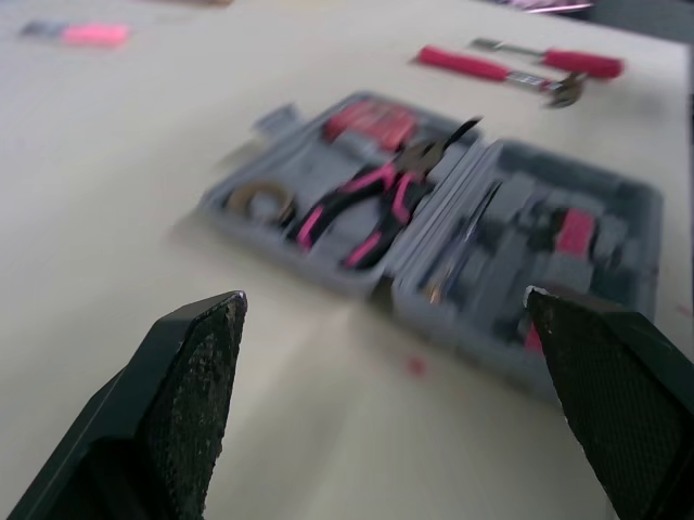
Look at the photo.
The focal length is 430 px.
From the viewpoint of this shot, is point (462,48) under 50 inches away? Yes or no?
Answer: Yes.
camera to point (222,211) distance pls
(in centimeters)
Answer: The depth is 24.8 centimeters.
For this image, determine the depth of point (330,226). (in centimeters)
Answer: Close to 25.1 centimeters.
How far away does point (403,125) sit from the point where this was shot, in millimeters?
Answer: About 335 millimeters.
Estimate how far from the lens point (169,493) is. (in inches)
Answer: Close to 2.4 inches.
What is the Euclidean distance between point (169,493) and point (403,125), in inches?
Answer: I get 12.5 inches.
